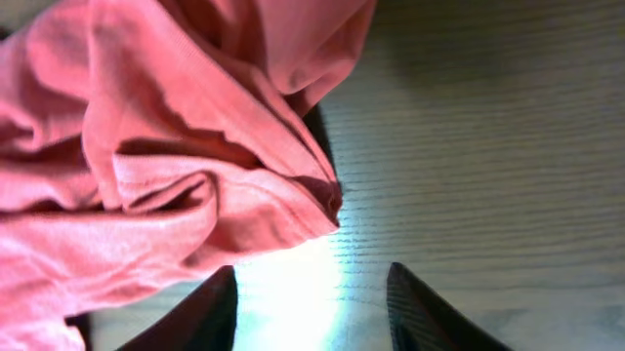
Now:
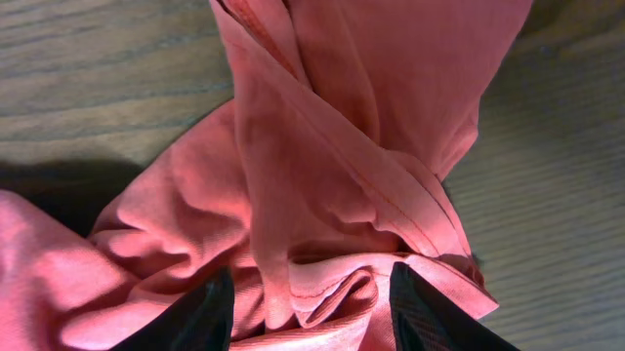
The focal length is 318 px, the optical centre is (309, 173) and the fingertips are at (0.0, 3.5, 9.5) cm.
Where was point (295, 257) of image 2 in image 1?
[122, 147]
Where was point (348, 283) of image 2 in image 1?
[184, 181]
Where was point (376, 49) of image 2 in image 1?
out of view
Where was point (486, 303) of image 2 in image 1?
[327, 224]
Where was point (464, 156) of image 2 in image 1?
[340, 85]
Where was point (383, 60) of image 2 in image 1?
out of view
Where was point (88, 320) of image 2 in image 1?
out of view
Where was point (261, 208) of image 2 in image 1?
[94, 98]
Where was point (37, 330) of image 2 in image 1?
out of view
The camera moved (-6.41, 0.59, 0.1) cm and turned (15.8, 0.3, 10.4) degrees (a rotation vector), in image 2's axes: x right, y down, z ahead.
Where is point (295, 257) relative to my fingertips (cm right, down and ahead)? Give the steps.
In image 1: (122, 147)
Lens distortion: small
Without the rotation = (122, 147) rotated by (-15.8, -0.3, -10.4) degrees = (120, 271)
Parallax in x = 120 - 295 = -175 px
Pixels from centre = 120 - 309 = -189 px
Depth = (focal length * move right - pixels from centre * move ahead) / parallax = (318 * (-6.41) - (-189) * 0.1) / (-175) = (-2038.38 - (-18.9)) / (-175) = -2019.48 / (-175) = 11.5 cm
Right of the camera = (x - centre x) * depth / focal length = (295 - 309) * 11.5 / 318 = -0.5 cm
Down from the camera = (y - centre y) * depth / focal length = (257 - 173) * 11.5 / 318 = 3.0 cm
Offset = (right, down, depth) - fingertips = (-0.5, 3.0, 11.5) - (0.0, 3.5, 9.5) = (-0.5, -0.5, 2.0) cm
Would closing now pinch that exact spot? no
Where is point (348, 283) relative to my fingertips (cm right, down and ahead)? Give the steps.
In image 1: (184, 181)
Lens distortion: small
Without the rotation = (184, 181) rotated by (-15.8, -0.3, -10.4) degrees = (187, 296)
Parallax in x = 187 - 348 = -161 px
Pixels from centre = 187 - 309 = -122 px
Depth = (focal length * move right - pixels from centre * move ahead) / parallax = (318 * (-6.41) - (-122) * 0.1) / (-161) = (-2038.38 - (-12.2)) / (-161) = -2026.18 / (-161) = 12.6 cm
Right of the camera = (x - centre x) * depth / focal length = (348 - 309) * 12.6 / 318 = 1.5 cm
Down from the camera = (y - centre y) * depth / focal length = (283 - 173) * 12.6 / 318 = 4.4 cm
Offset = (right, down, depth) - fingertips = (1.5, 4.4, 12.6) - (0.0, 3.5, 9.5) = (1.5, 0.9, 3.1) cm
Would closing now pinch that exact spot? no
